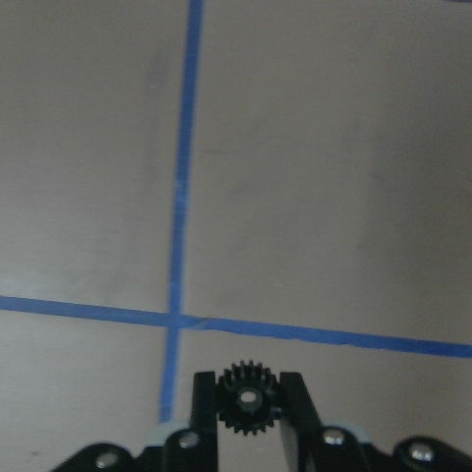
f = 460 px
Teleop here, how wide is the small black toothed bearing gear at 247,390 so I can set the jaws in centimetres?
1.9 centimetres.
What's the z-distance of the small black toothed bearing gear at 247,390 from the camera?
1: 14.4 centimetres 2: 3.3 centimetres 3: 6.9 centimetres
1
